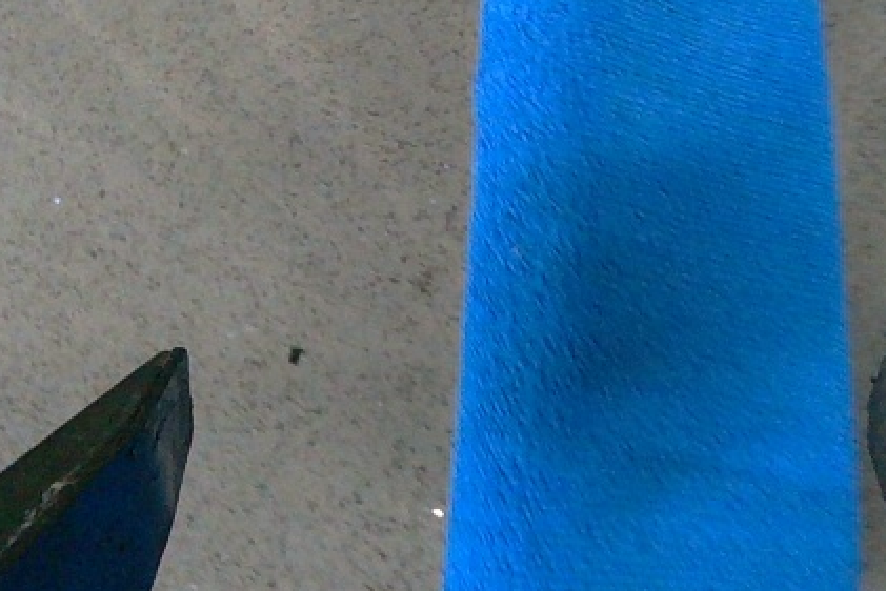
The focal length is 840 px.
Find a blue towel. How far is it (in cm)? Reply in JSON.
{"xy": [653, 533], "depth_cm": 16.8}
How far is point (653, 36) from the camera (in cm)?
21.0
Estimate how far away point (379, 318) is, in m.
0.365
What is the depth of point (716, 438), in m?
0.176
